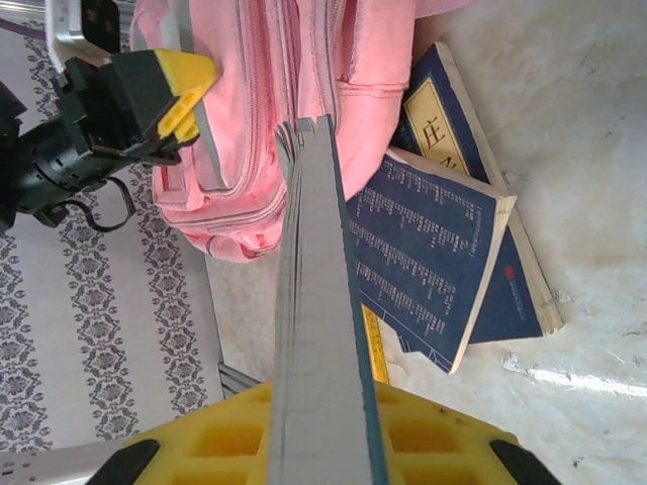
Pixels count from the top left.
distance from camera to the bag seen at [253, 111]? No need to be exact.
27 centimetres
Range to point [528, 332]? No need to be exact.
22 centimetres
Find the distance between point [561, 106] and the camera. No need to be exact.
20 centimetres
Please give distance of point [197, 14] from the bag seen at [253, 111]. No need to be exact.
9 centimetres
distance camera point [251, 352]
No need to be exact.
65 centimetres
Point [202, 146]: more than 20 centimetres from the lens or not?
Yes
